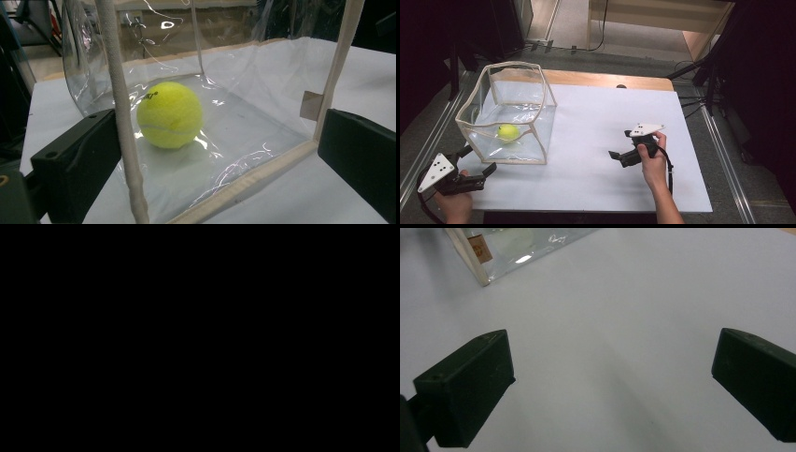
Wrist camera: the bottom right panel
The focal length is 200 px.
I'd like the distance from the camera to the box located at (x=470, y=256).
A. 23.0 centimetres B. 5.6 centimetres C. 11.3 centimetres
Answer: A. 23.0 centimetres
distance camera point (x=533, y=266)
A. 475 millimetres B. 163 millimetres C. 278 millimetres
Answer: C. 278 millimetres
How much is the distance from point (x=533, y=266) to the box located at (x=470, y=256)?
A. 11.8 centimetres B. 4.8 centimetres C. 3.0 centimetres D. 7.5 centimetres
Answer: D. 7.5 centimetres
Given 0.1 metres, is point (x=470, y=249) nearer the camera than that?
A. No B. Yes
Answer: A. No
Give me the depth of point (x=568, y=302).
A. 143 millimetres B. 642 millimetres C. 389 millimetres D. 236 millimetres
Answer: D. 236 millimetres
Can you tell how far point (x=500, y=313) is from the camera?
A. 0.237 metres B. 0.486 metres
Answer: A. 0.237 metres
